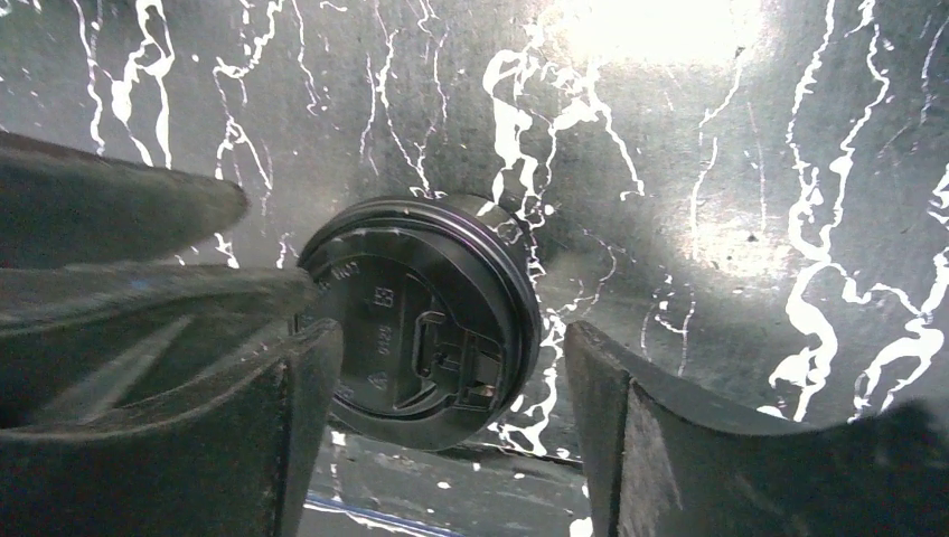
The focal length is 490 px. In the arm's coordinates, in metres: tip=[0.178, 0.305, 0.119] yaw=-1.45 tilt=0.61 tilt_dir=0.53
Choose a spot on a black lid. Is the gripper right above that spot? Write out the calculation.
Black lid: pixel (420, 276)
Where the gripper would land: (451, 329)
Error right in the image ≈ -0.010 m
Error up in the image ≈ 0.015 m
Image right, in the arm's axes = (cos(yaw), sin(yaw)) = (cos(-1.45), sin(-1.45)) = (0.121, -0.993)
Image up, in the arm's axes = (-sin(yaw), cos(yaw)) = (0.993, 0.121)
Move = error right · image right + error up · image up = -0.010 · (0.121, -0.993) + 0.015 · (0.993, 0.121) = (0.014, 0.012) m
Target = tip + move = (0.178, 0.305) + (0.014, 0.012) = (0.192, 0.317) m
Length of the move = √(0.014² + 0.012²) = 0.018 m
Lined up (within 0.02 m)? 0.018 < 0.02, so yes
